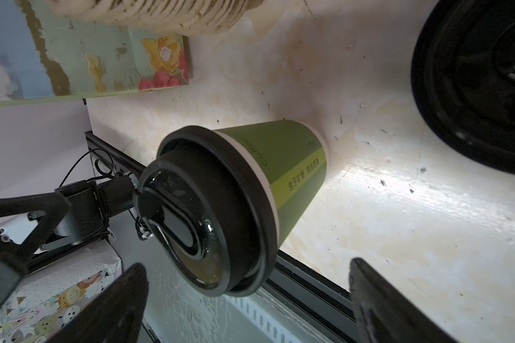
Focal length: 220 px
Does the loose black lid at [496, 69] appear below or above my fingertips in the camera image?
Above.
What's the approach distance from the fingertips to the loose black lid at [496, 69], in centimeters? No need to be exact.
5 centimeters.
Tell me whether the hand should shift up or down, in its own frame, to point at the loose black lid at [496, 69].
Up.
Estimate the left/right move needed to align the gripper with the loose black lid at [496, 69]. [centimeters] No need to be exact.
12 centimeters to the right.
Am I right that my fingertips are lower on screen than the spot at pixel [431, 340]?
No.
